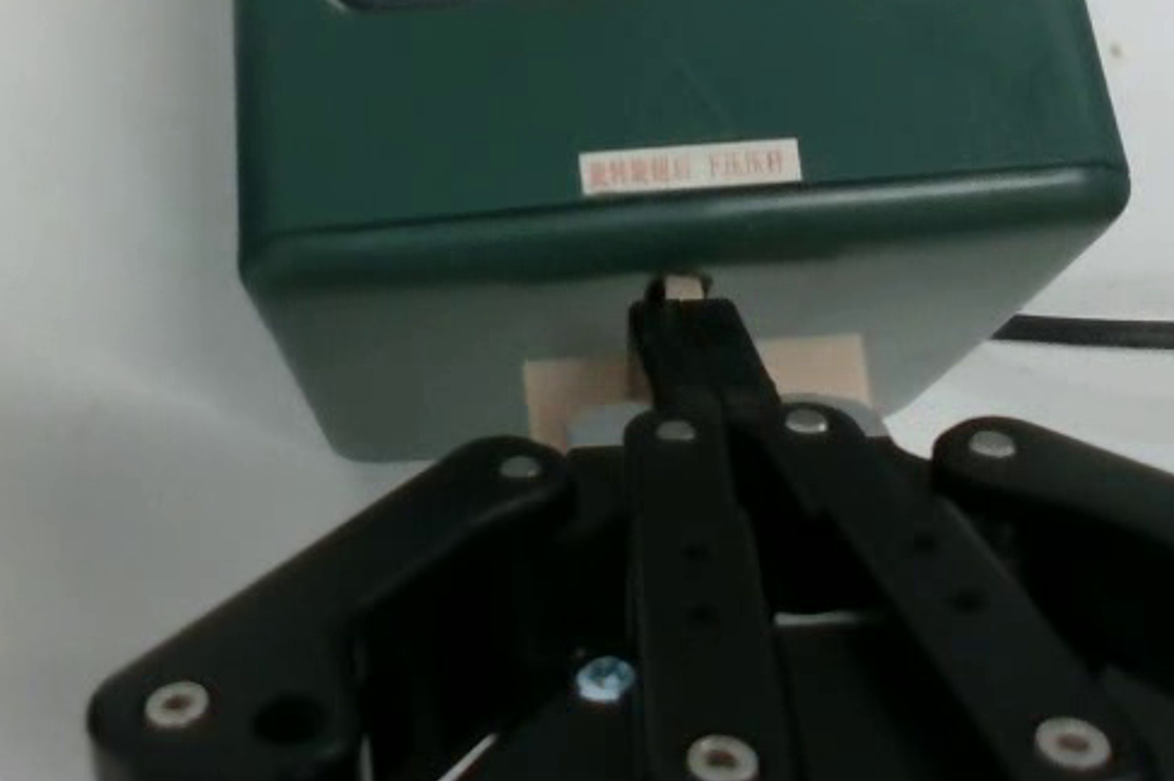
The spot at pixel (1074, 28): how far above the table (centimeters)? 15.7
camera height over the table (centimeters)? 34.4
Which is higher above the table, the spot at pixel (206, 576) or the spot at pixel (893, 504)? spot at pixel (893, 504)
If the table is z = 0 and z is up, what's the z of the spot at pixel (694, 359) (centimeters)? 17.4
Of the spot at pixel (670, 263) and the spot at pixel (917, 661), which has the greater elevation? spot at pixel (917, 661)
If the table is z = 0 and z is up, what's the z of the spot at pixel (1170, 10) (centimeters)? 0.0
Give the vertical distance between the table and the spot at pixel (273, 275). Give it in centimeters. 15.2
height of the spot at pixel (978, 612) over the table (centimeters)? 23.0
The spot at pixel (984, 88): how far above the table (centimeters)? 15.8
